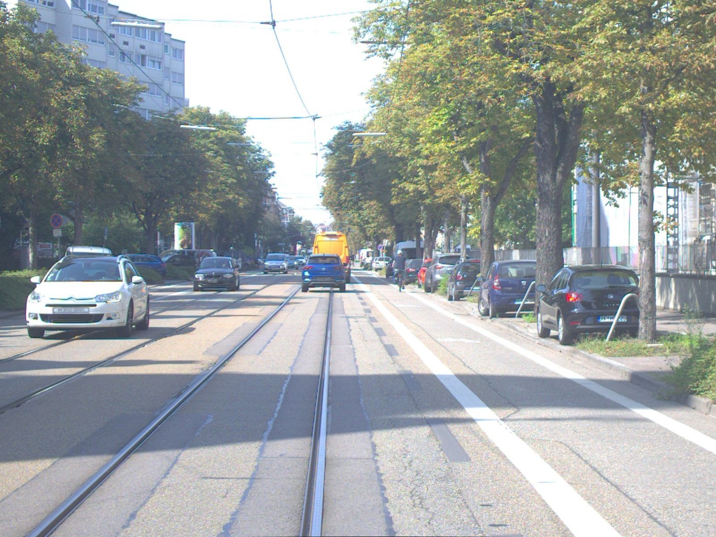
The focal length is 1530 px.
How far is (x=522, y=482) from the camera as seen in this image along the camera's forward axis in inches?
408

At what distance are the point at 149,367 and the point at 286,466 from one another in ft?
32.3

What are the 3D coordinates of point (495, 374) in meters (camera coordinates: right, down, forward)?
(1.81, 1.39, 20.21)

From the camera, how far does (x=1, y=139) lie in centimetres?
4594

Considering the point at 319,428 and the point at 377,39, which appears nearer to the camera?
the point at 319,428

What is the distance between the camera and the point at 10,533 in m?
8.36

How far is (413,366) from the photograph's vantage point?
69.3ft

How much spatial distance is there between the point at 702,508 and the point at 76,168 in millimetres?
53074

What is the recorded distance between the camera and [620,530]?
8.69 metres

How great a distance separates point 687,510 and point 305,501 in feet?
7.72

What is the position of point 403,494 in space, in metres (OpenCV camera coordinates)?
(0.29, 1.44, 9.80)

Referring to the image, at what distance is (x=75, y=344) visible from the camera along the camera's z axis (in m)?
26.3

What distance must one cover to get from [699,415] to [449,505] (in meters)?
7.04

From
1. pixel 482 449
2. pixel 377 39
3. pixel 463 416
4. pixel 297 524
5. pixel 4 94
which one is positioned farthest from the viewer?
pixel 377 39

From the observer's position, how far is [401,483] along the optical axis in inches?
408

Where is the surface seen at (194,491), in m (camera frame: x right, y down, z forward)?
(-1.05, 1.43, 9.89)

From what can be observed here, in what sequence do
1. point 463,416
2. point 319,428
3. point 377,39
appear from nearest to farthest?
point 319,428, point 463,416, point 377,39

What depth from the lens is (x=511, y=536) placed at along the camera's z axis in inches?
327

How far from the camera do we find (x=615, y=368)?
22.3 metres

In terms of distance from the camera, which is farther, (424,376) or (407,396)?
(424,376)

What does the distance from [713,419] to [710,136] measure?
1648cm

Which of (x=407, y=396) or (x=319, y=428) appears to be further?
(x=407, y=396)

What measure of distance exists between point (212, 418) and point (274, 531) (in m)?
5.80
